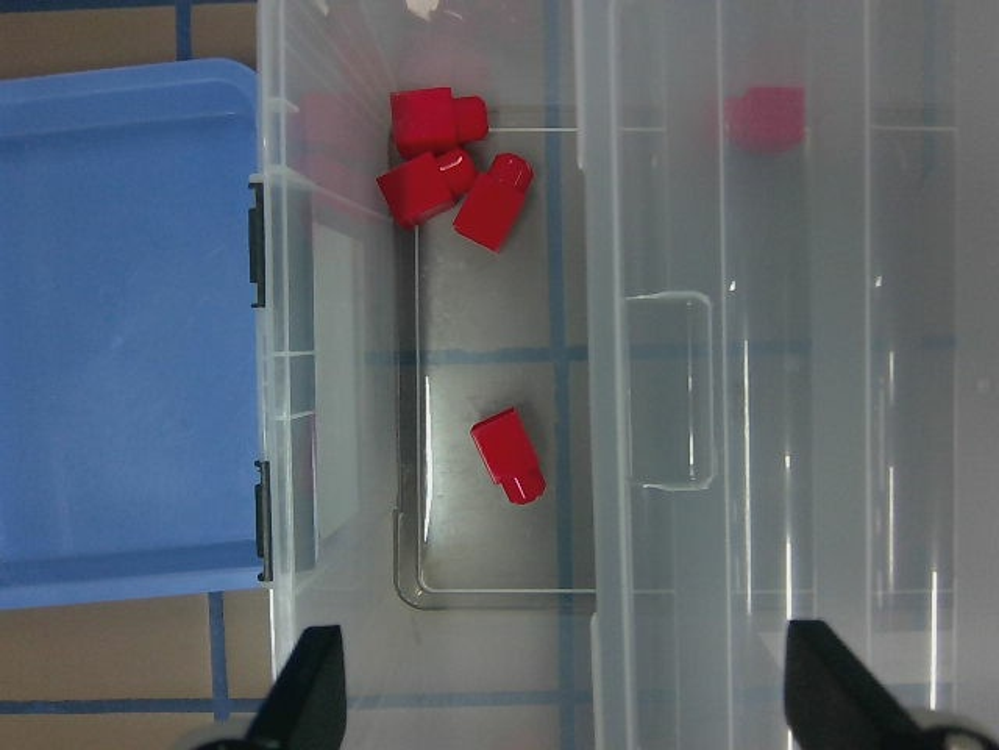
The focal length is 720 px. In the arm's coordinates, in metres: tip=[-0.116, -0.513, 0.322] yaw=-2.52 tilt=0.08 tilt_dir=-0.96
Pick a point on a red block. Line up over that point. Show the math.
Red block: at (501, 438)
Going straight down, the gripper lands at: (527, 458)
Offset right in the image ~ -0.016 m
Offset up in the image ~ 0.013 m
Image right, in the arm's axes = (cos(yaw), sin(yaw)) = (cos(-2.52), sin(-2.52)) = (-0.813, -0.582)
Image up, in the arm's axes = (-sin(yaw), cos(yaw)) = (0.582, -0.813)
Move = offset right * image right + offset up * image up = -0.016 * (-0.813, -0.582) + 0.013 * (0.582, -0.813) = (0.021, -0.001) m
Goal = tip + move = (-0.116, -0.513) + (0.021, -0.001) = (-0.095, -0.514) m
Length of the move = sqrt(0.021**2 + (-0.001)**2) = 0.021 m
Lined up to begin with (within 0.02 m)? 0.021 >= 0.02, so no
